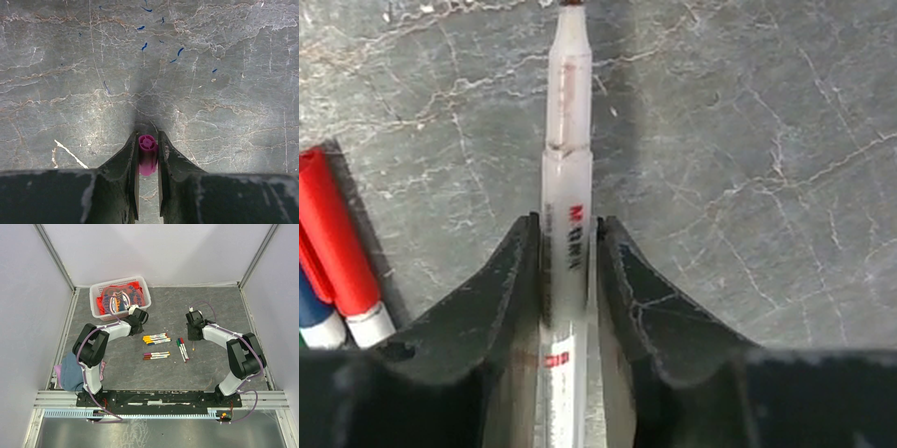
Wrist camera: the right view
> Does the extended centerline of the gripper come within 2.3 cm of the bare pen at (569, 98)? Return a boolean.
false
